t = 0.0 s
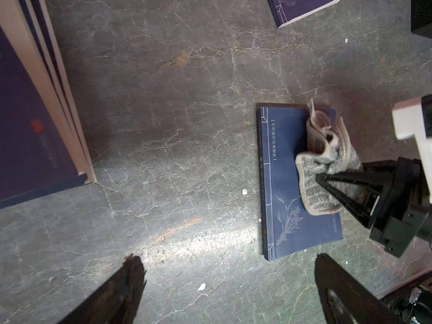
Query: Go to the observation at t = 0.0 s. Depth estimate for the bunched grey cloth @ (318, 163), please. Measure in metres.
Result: Approx. 0.228 m
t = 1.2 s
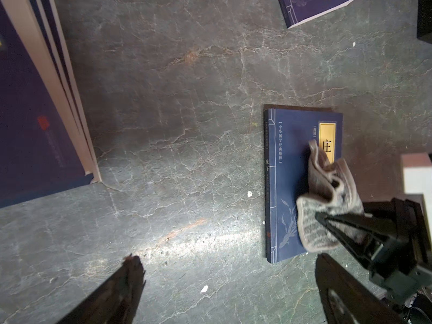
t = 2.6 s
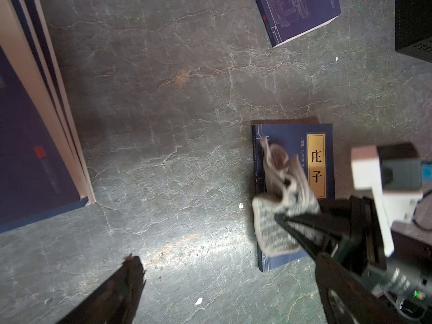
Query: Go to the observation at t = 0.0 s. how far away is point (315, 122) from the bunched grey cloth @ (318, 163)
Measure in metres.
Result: Approx. 0.050 m
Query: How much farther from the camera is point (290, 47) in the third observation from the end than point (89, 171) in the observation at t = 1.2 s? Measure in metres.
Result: 0.110 m
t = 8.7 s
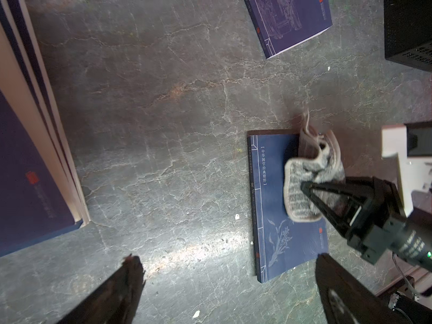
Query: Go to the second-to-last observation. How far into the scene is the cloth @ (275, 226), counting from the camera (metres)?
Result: Approx. 0.229 m
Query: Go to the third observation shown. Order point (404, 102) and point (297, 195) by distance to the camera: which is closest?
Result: Point (297, 195)
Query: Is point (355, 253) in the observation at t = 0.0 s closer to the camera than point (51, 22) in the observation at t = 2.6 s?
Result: No
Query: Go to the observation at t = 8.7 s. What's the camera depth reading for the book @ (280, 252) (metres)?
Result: Approx. 0.256 m
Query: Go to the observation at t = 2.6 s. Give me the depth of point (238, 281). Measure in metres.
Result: Approx. 0.239 m
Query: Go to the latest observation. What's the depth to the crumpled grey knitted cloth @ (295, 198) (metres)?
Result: Approx. 0.255 m
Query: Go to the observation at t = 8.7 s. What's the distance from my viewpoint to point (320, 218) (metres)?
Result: Approx. 0.287 m
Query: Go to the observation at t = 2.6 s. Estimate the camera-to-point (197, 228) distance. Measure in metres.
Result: Approx. 0.219 m
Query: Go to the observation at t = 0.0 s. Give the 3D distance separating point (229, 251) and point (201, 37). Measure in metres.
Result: Approx. 0.241 m
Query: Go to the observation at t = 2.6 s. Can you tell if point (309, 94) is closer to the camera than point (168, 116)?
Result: No
